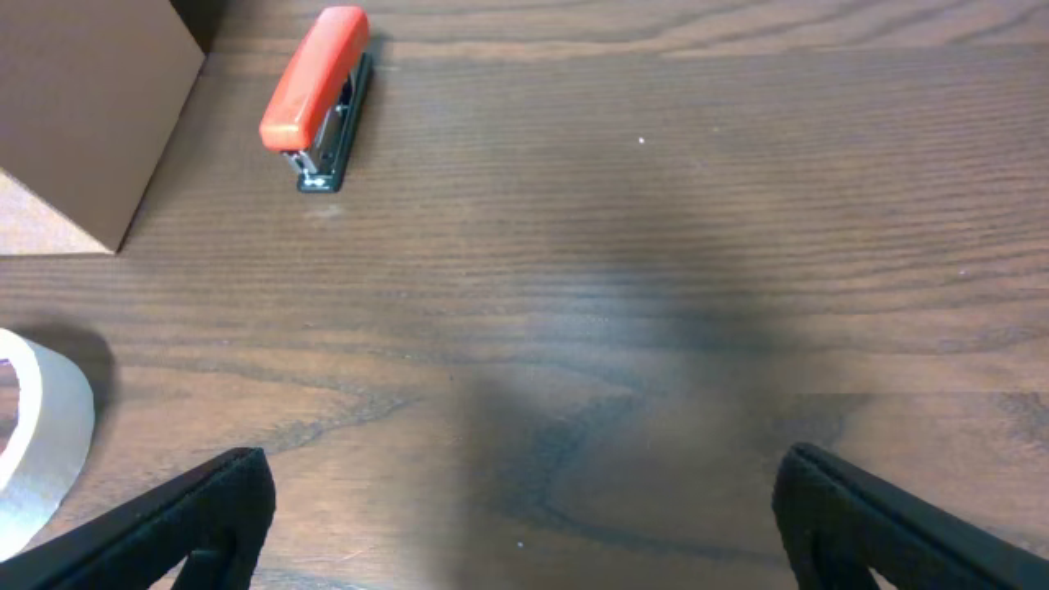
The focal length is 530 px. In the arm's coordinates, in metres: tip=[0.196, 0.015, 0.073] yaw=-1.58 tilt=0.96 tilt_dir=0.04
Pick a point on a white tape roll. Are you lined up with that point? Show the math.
White tape roll: pixel (45, 453)
Spot straight below the gripper: (538, 539)
Offset right in the picture ≈ -0.169 m
Offset up in the picture ≈ 0.024 m
Picture right, in the arm's axes = (cos(yaw), sin(yaw)) = (cos(-1.58), sin(-1.58)) = (-0.009, -1.000)
Picture up, in the arm's axes = (-sin(yaw), cos(yaw)) = (1.000, -0.009)
Move = offset right · picture right + offset up · picture up = -0.169 · (-0.009, -1.000) + 0.024 · (1.000, -0.009) = (0.026, 0.169) m
New position = tip + move = (0.196, 0.015) + (0.026, 0.169) = (0.222, 0.184) m
Distance to move = √(0.026² + 0.169²) = 0.171 m
Lined up (within 0.02 m)? 0.171 ≥ 0.02, so no
